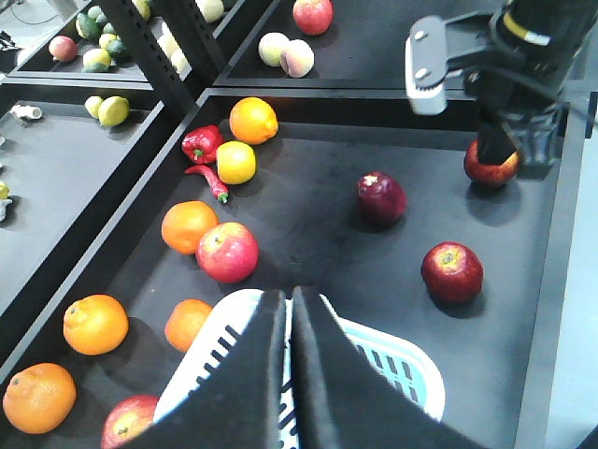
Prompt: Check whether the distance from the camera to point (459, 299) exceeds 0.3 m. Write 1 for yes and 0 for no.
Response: 1

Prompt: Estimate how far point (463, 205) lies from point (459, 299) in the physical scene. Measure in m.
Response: 0.179 m

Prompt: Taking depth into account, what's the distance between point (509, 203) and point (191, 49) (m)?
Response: 0.732 m

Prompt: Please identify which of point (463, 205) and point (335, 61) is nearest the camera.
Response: Point (463, 205)

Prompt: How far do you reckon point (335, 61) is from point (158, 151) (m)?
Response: 0.460 m

